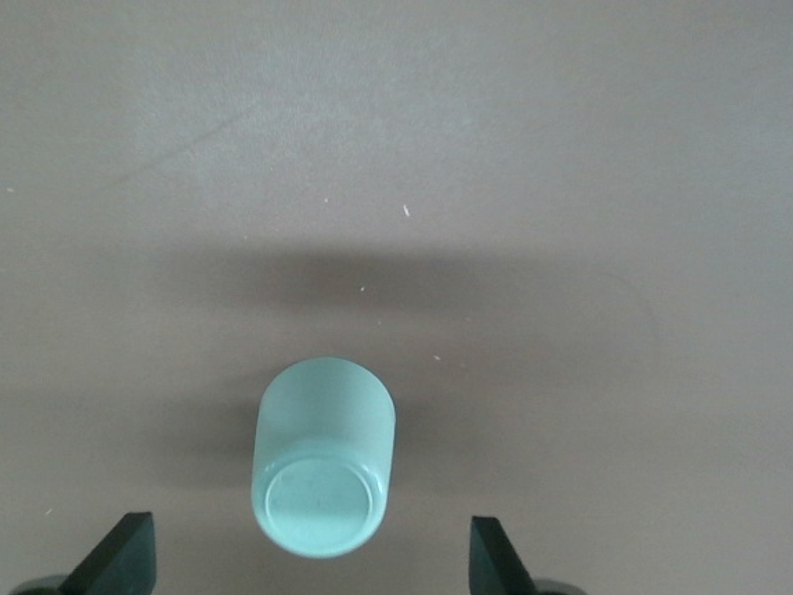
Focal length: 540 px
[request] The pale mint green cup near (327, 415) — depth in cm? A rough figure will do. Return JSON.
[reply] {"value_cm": 24}
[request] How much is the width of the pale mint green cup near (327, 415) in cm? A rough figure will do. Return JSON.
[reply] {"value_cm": 6}
